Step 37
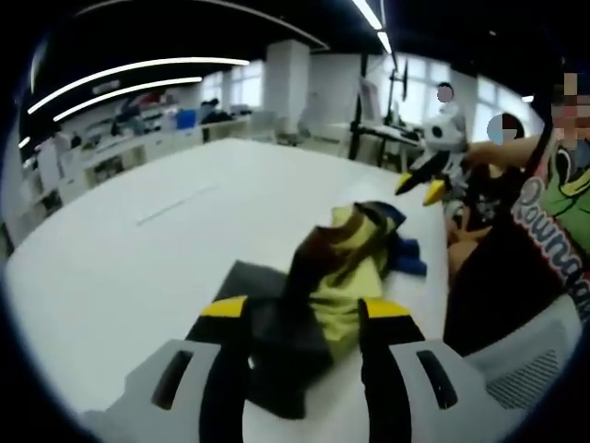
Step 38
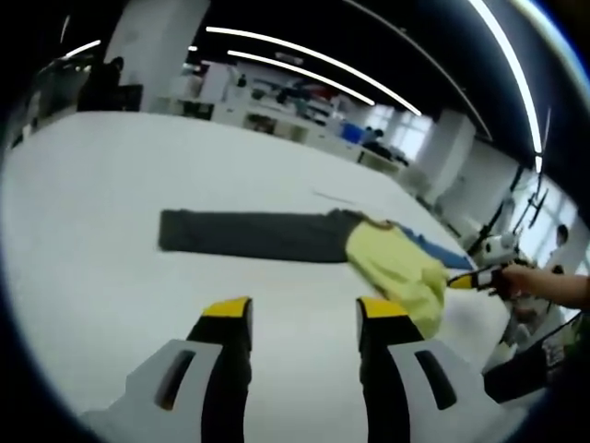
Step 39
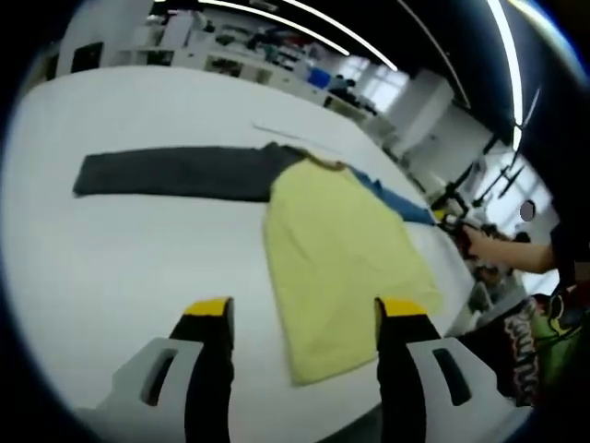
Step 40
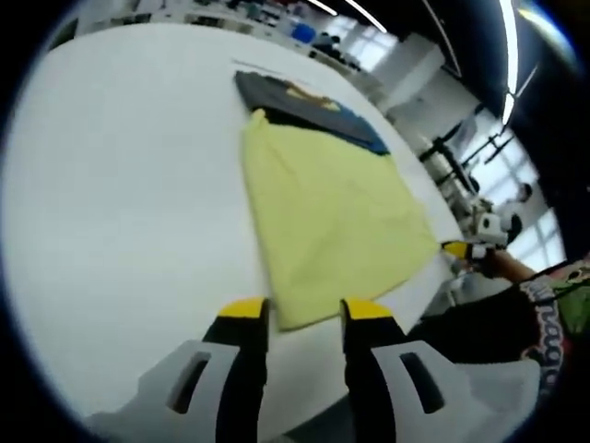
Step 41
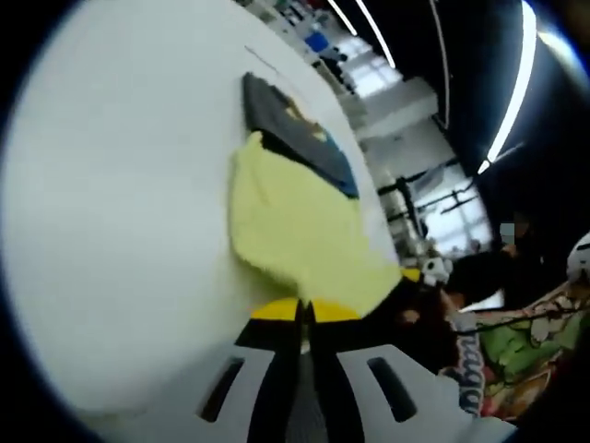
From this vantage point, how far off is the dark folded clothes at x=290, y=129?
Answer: 30.5 cm
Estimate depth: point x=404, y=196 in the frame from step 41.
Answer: 89.1 cm
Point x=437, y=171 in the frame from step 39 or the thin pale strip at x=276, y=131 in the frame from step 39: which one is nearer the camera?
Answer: the thin pale strip at x=276, y=131 in the frame from step 39
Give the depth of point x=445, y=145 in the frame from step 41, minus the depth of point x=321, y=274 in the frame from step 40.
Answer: 348.7 cm
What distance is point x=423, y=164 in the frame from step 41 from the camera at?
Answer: 393.6 cm
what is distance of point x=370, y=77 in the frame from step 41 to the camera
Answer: 409.4 cm
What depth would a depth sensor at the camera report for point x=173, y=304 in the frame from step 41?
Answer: 10.0 cm
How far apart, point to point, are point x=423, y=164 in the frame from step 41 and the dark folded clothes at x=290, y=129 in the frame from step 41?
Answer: 477.0 cm
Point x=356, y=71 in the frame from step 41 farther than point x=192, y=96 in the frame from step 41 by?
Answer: 413.6 cm
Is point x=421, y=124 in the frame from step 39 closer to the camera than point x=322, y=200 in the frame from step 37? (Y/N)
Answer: N
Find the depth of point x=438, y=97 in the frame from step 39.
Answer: 288.6 cm
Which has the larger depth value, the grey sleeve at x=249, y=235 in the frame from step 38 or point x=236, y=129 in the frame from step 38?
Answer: point x=236, y=129 in the frame from step 38
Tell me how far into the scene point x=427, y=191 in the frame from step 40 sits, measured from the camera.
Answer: 50.3 cm
